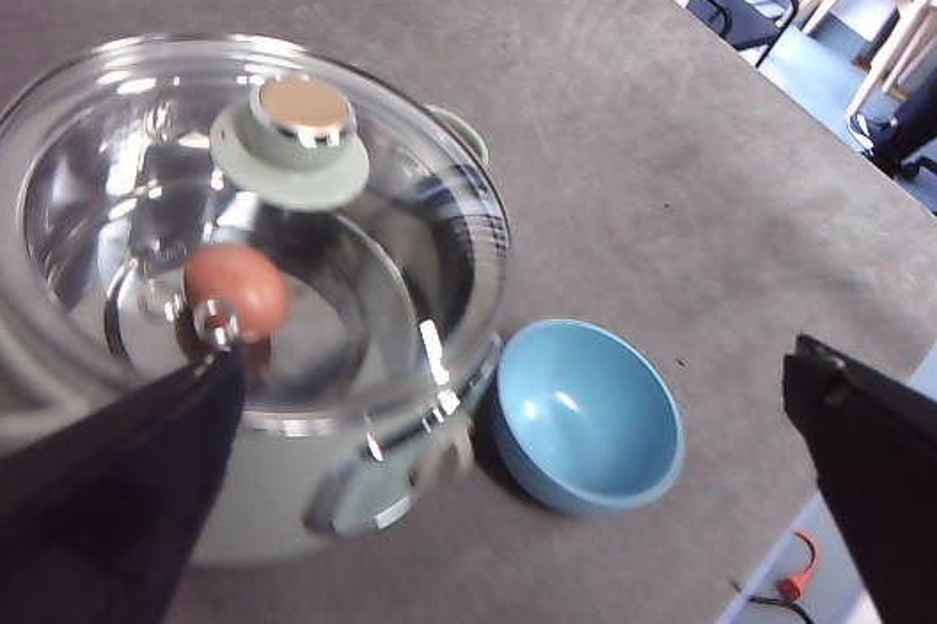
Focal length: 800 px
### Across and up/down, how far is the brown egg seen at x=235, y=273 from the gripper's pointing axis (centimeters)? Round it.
14 to the left, 10 down

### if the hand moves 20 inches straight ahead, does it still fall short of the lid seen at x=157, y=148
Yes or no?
no

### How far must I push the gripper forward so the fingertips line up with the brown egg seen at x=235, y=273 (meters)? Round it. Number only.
0.24

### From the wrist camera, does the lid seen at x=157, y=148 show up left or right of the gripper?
left

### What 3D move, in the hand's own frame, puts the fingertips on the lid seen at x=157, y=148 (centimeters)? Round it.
19 to the left, 5 down, 29 forward

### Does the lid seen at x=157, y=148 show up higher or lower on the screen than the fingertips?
higher

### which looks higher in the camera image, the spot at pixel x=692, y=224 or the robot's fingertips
the spot at pixel x=692, y=224

